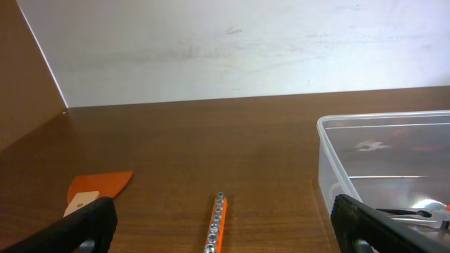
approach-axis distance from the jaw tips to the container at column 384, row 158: 7.7 in
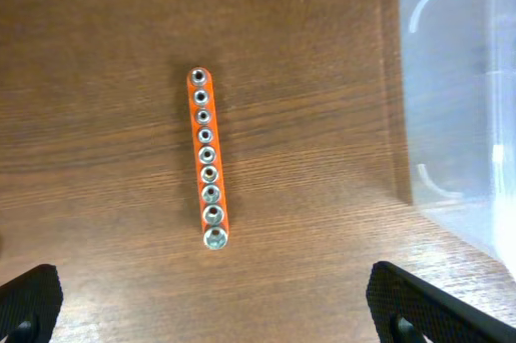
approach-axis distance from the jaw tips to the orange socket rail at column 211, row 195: 4.6 in
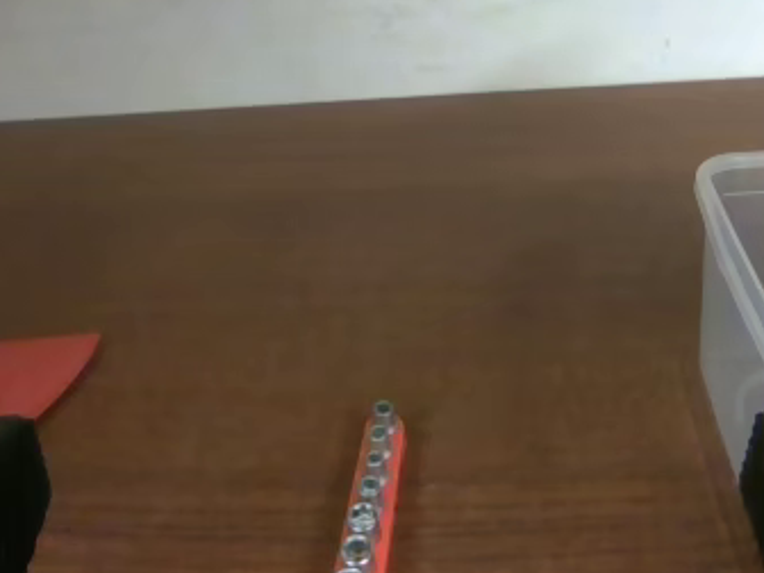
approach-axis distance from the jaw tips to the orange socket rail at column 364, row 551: 3.8 in
